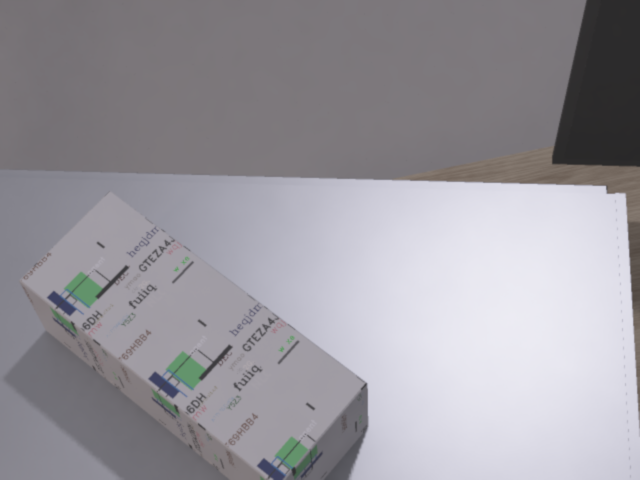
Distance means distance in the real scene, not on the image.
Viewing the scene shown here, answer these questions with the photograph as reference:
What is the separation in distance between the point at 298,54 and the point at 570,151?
4.360 feet

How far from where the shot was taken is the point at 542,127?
2355 mm

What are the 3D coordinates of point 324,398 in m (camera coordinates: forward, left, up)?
(0.757, -0.003, -0.089)

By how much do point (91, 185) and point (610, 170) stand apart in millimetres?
569

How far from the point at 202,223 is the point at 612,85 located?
37.8 cm

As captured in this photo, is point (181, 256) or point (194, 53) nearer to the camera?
point (181, 256)

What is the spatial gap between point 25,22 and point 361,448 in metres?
1.858

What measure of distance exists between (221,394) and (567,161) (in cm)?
52.9

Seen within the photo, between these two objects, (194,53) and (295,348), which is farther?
(194,53)

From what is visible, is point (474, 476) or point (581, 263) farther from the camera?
point (581, 263)

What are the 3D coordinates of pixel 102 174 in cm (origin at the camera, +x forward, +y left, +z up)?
(92.6, 15.0, 4.5)

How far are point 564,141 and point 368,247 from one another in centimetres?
33.9

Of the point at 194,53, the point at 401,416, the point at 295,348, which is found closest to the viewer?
the point at 295,348

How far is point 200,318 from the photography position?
0.783 metres

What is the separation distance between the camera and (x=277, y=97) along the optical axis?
7.892ft

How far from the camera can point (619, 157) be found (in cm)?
117.3

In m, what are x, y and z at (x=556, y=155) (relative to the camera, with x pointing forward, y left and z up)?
(1.177, -0.207, 0.074)

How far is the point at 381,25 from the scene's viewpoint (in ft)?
8.104

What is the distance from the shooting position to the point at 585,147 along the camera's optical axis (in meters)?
1.162

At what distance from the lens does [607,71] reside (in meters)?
1.061

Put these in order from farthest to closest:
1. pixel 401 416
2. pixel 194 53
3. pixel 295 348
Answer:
pixel 194 53 > pixel 401 416 > pixel 295 348

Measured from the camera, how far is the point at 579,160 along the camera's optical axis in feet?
3.880

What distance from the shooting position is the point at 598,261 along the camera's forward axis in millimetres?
872
